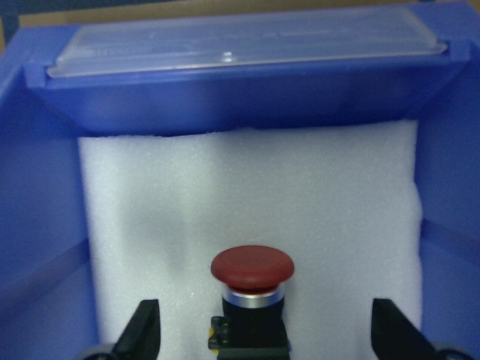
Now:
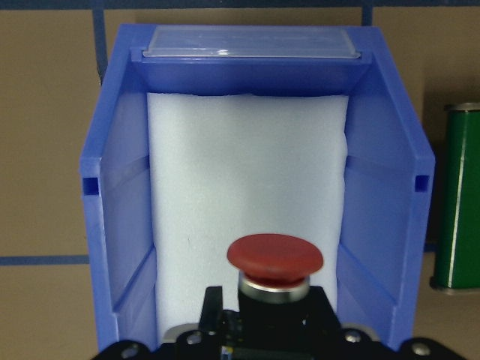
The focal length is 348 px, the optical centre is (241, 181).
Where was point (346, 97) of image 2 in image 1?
[414, 123]
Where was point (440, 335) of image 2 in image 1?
out of view
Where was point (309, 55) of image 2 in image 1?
[352, 53]
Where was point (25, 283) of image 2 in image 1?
out of view
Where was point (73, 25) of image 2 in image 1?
out of view
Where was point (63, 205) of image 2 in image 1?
out of view
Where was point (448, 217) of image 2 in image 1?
out of view
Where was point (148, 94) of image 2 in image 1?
[80, 141]
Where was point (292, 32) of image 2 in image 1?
[315, 18]
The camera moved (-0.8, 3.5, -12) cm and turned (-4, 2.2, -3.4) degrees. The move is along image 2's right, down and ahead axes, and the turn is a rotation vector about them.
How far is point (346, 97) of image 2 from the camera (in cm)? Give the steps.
Match in image 1: (414, 123)
Lens distortion: small
Corrected for the turn = (414, 123) rotated by (4, -2.2, 3.4) degrees = (404, 109)
Shift in x = 404 - 346 = 58 px
Pixels from centre = 404 - 241 = 163 px
Depth = (focal length * move right - pixels from centre * move ahead) / shift = (348 * (-0.8) - 163 * (-12)) / 58 = (-278.4 - (-1956)) / 58 = 1677.6 / 58 = 28.9 cm
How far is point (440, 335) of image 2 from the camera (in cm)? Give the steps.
Match in image 1: out of view, so can't triangulate
Depth ≈ 38.6 cm
